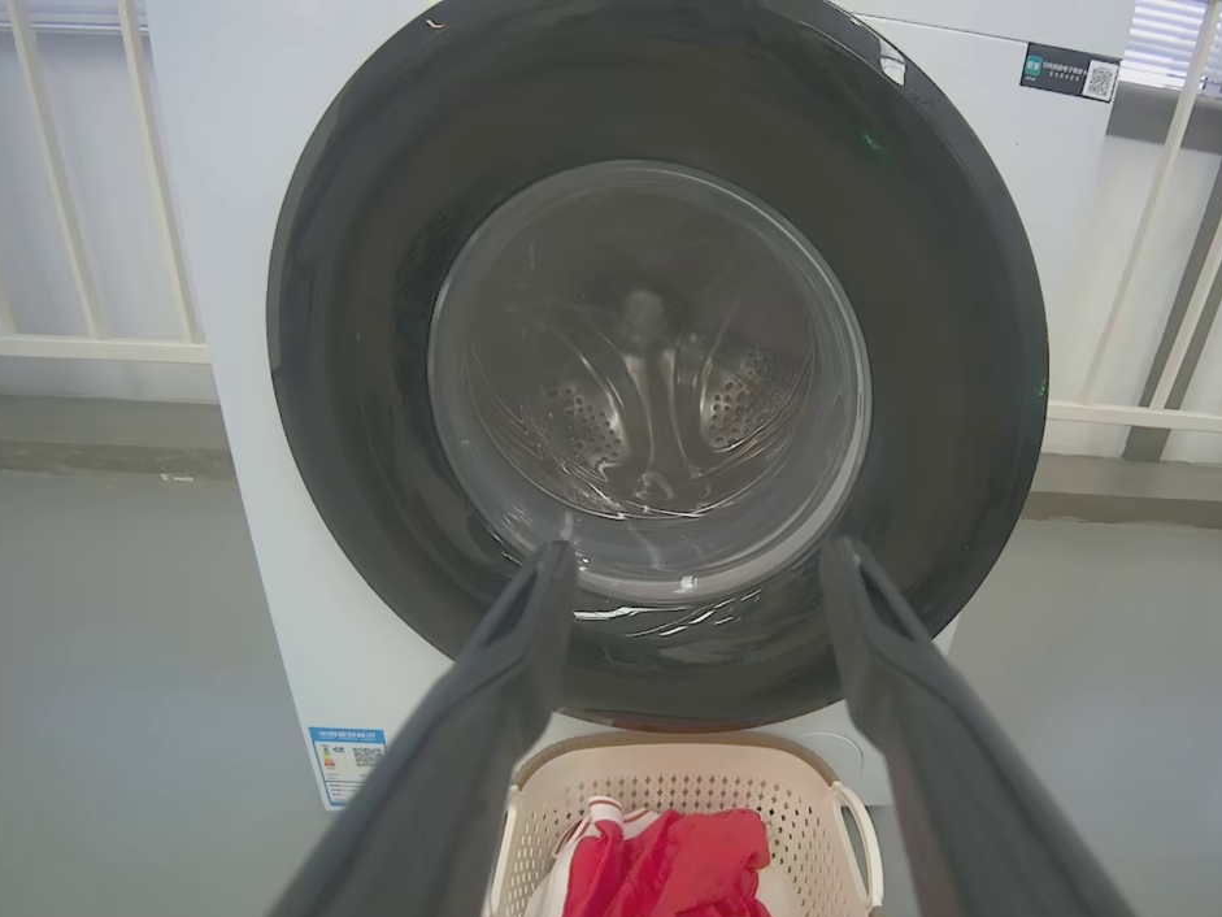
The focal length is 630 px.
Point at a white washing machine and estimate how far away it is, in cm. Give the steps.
Position in the image: (626, 300)
Endpoints: (222, 403), (1044, 403)
Apparent span = 1044 − 222 = 822 px
Actual span ≈ 54.3 cm
Depth = focal length × actual span ÷ apparent span = 630 × 54.3 ÷ 822 = 41.6 cm
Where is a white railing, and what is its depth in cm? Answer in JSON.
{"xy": [95, 346], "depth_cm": 128.9}
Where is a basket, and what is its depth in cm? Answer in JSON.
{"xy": [730, 770], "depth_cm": 59.0}
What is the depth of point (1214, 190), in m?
1.333
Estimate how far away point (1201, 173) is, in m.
1.318
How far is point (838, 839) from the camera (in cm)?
52.1
